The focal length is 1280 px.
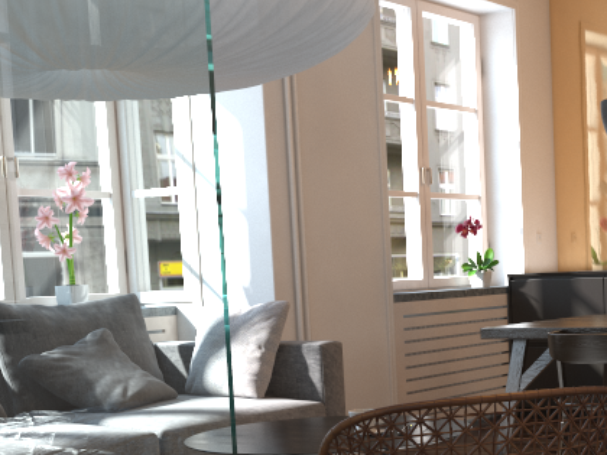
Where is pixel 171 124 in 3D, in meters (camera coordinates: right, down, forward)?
(-0.16, -0.12, 1.62)

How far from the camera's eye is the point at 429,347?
7.04 m

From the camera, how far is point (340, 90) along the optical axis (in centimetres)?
656

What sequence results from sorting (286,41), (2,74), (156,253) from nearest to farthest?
(156,253) < (2,74) < (286,41)

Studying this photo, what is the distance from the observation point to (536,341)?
7.59 m

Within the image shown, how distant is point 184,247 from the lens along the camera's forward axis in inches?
63.4

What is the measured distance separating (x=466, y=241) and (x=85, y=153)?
54023mm

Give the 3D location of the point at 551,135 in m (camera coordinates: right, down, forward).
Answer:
(1.60, -0.60, 8.29)

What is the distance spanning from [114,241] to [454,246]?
53.5 m

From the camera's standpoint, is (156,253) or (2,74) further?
(2,74)

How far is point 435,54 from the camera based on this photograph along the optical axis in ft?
182

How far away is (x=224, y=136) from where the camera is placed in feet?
20.5

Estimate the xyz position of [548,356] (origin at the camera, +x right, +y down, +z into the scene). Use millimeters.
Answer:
(1029, 533, 5320)

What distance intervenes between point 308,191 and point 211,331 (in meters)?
4.74

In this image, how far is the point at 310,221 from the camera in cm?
630

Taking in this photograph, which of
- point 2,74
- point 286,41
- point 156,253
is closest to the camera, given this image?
point 156,253

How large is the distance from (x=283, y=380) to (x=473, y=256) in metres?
22.9

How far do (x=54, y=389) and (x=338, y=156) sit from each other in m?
4.81

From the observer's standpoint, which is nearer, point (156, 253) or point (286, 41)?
point (156, 253)

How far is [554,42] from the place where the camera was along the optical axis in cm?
831

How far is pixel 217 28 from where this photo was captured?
9.79ft

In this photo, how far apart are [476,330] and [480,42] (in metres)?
1.87
